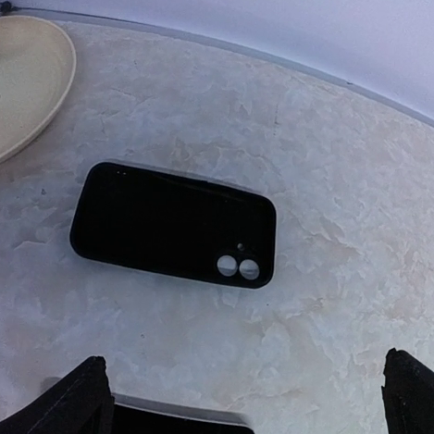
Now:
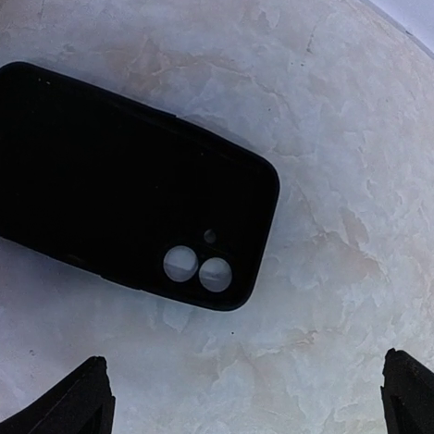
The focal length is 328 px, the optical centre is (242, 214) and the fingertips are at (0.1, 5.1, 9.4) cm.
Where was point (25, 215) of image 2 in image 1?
[129, 250]
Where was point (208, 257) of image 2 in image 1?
[242, 260]
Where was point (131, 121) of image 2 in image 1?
[181, 189]
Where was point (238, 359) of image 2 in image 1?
[274, 322]
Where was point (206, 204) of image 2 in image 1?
[235, 228]
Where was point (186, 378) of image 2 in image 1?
[244, 338]
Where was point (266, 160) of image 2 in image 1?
[264, 197]
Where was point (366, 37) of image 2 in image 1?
[314, 100]
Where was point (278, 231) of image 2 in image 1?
[281, 239]
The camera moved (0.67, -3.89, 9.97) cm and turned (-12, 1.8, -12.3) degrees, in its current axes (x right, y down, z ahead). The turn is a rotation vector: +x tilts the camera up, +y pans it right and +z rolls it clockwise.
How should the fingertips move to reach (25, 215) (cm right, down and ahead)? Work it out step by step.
Match in image 1: (129, 250)
Lens distortion: too large to triangulate
Depth by eye: about 11.9 cm
Right of the camera: about -9.3 cm
Down from the camera: about 0.0 cm
Offset = (right, down, depth) - fingertips = (-9.3, 0.0, 11.9) - (0.1, 5.1, 9.4) = (-9.4, -5.1, 2.5) cm
Between the fingers? no
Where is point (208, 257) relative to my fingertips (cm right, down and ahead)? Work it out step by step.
Match in image 1: (242, 260)
Lens distortion: small
Corrected for the turn = (242, 260) rotated by (12, -1.8, 12.3) degrees = (229, 189)
Disparity in y = 189 - 257 = -68 px
Pixels from centre = 189 - 214 = -25 px
Depth = (focal length * move down - pixels from centre * move ahead) / disparity = (328 * (-3.89) - (-25) * 9.97) / (-68) = (-1275.92 - (-249.25)) / (-68) = -1026.67 / (-68) = 15.1 cm
Right of the camera = (x - centre x) * depth / focal length = (208 - 242) * 15.1 / 328 = -1.6 cm
Down from the camera = (y - centre y) * depth / focal length = (257 - 214) * 15.1 / 328 = 2.0 cm
Offset = (right, down, depth) - fingertips = (-1.6, 2.0, 15.1) - (0.1, 5.1, 9.4) = (-1.7, -3.1, 5.7) cm
Between the fingers? no
